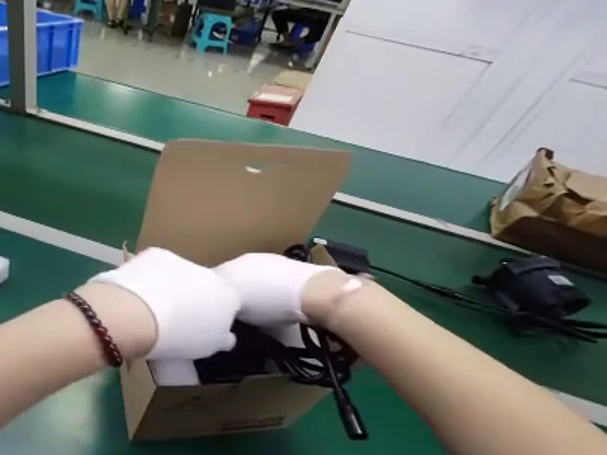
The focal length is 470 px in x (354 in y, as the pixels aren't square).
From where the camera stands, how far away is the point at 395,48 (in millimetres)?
1804

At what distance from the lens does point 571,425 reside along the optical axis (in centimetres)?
27.0

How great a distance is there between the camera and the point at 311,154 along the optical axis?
38.1 cm

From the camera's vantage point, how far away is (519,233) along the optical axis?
1.002 metres

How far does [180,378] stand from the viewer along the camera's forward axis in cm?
33.0

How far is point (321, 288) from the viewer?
32.0 centimetres

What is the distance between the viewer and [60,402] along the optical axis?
17.08 inches

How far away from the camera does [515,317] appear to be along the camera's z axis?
30.91 inches

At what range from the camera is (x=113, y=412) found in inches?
18.64
